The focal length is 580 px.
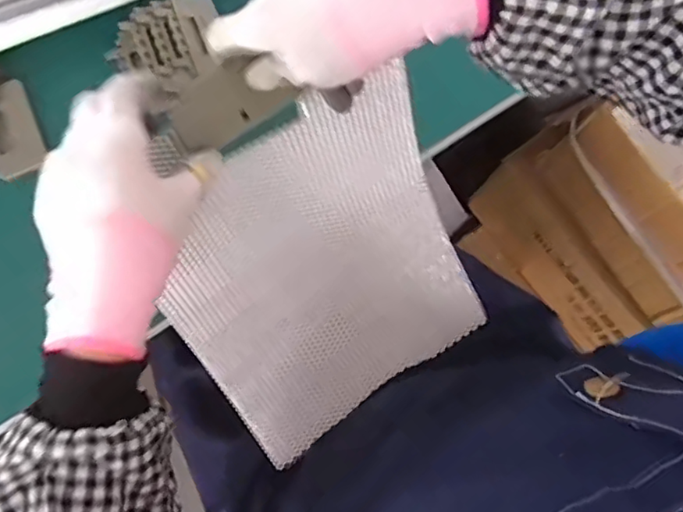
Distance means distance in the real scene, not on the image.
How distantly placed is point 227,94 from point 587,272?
64.4 cm

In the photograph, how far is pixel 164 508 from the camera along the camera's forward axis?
326 mm

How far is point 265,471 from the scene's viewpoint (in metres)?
0.557

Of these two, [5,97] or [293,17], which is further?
[5,97]

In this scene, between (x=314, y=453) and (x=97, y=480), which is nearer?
(x=97, y=480)

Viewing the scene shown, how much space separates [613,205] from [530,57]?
18.91 inches

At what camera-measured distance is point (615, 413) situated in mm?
271

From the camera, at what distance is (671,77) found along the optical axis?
0.313 meters

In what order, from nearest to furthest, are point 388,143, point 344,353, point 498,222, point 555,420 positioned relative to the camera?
point 555,420, point 388,143, point 344,353, point 498,222

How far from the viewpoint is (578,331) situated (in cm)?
95.3

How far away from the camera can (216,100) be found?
1.252ft

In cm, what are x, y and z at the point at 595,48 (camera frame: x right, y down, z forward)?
(13.0, -10.7, 30.4)

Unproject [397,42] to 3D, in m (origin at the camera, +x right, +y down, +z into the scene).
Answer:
(0.029, -0.109, 0.299)

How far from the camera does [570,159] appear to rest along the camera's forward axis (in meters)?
0.746

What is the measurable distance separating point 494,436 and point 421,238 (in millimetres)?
272

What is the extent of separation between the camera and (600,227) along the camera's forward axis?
0.758 m

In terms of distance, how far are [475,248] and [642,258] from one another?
0.356m

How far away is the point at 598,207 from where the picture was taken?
74.5cm

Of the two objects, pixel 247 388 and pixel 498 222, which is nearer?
pixel 247 388

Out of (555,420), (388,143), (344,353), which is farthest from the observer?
(344,353)

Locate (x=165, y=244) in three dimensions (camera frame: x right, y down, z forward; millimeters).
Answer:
(-103, -7, 338)

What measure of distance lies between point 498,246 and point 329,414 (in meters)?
0.556

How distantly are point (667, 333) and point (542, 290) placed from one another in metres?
0.658
